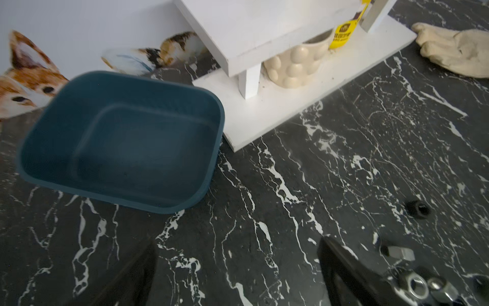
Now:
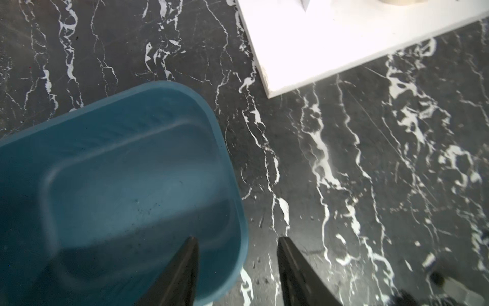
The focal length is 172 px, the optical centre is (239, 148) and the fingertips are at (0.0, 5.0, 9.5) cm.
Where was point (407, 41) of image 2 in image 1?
[306, 104]
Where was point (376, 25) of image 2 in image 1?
[286, 99]
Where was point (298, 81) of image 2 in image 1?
[251, 137]
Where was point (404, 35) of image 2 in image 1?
[302, 102]
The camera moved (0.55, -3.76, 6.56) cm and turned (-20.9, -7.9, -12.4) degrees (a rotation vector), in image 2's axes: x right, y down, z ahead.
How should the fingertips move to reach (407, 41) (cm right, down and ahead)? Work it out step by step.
In image 1: (306, 104)
Lens distortion: small, but non-square pixels can throw off triangulation
Depth by eye ≈ 17.7 cm
Right of the camera ≈ 17.4 cm
Down from the camera ≈ -10.3 cm
From the fingertips = (right, down, depth) - fingertips = (17.4, -10.3, 17.7) - (0.0, 5.0, 9.5) = (17.4, -15.3, 8.2) cm
Is that point where the fingertips would close? no
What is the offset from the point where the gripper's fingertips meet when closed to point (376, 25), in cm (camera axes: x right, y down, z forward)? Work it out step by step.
In image 1: (286, 99)
Lens distortion: small, but non-square pixels can throw off triangulation
Depth by eye ≈ 17.8 cm
Right of the camera ≈ 14.3 cm
Down from the camera ≈ -11.9 cm
From the fingertips = (right, down, depth) - fingertips = (14.3, -11.9, 17.8) - (0.0, 5.0, 9.5) = (14.3, -16.9, 8.3) cm
Is that point where the fingertips would close? no
